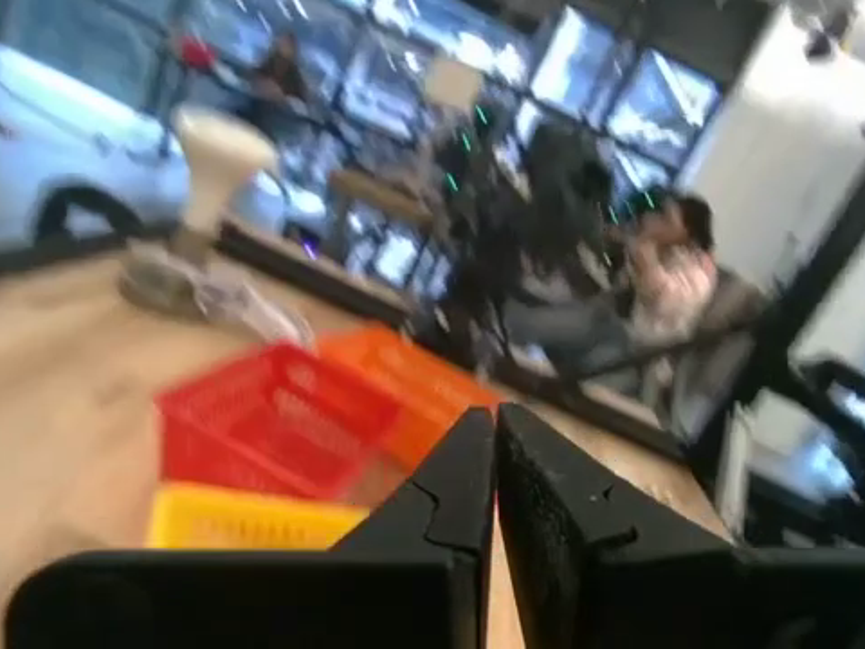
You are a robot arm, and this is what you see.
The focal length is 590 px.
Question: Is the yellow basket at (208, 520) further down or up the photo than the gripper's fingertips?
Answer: Down

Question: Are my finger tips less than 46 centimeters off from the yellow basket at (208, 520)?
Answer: Yes

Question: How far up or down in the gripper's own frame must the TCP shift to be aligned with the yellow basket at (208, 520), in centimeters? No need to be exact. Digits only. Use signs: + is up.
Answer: -12

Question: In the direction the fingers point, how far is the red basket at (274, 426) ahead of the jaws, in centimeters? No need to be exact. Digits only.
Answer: 29

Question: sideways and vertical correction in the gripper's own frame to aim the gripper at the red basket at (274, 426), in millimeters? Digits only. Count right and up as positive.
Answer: [-139, -162]

